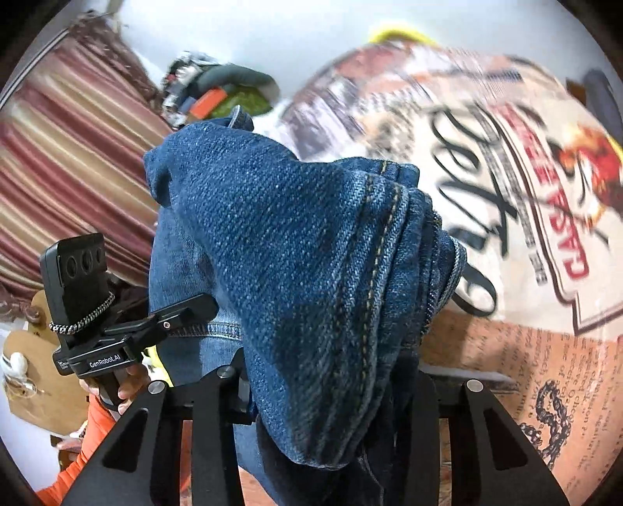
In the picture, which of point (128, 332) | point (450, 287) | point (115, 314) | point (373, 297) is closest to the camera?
point (373, 297)

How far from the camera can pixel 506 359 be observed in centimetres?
14.0

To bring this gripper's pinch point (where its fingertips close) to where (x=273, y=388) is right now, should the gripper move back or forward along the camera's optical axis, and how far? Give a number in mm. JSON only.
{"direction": "back", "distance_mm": 73}

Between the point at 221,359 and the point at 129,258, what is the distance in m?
1.816

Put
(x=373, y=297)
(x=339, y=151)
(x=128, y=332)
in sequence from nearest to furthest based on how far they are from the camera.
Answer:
(x=373, y=297) → (x=128, y=332) → (x=339, y=151)

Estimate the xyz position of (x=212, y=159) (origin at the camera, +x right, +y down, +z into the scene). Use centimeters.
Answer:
(-3.1, -3.1, 6.3)

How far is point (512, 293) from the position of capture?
0.516ft

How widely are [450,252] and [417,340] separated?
0.130 feet

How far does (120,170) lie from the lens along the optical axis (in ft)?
3.860

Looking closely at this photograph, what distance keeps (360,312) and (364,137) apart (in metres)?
0.368

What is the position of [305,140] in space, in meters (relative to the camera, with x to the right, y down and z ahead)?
(-0.019, -0.262, 0.466)

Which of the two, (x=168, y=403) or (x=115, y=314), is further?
(x=115, y=314)

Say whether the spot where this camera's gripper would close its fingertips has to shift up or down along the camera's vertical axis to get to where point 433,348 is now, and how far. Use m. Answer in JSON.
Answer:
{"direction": "down", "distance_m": 0.036}

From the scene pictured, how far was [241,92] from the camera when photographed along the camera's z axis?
127.0cm

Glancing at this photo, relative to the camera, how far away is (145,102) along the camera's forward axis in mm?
1169

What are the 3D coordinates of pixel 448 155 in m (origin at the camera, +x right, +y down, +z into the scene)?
(0.148, -0.118, 0.214)

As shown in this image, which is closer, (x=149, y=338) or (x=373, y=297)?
(x=373, y=297)

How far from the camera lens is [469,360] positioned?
0.156m

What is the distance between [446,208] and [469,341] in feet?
0.412

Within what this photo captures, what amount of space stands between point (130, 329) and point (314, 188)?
0.156 m

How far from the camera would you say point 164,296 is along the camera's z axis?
159 mm

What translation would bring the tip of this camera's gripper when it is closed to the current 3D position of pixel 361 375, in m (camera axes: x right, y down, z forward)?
(0.011, -0.007, -0.073)

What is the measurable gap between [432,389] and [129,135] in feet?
6.559

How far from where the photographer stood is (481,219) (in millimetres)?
183

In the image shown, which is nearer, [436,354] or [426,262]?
[426,262]

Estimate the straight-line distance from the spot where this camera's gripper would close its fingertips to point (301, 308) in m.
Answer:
0.079

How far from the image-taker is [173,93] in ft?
3.678
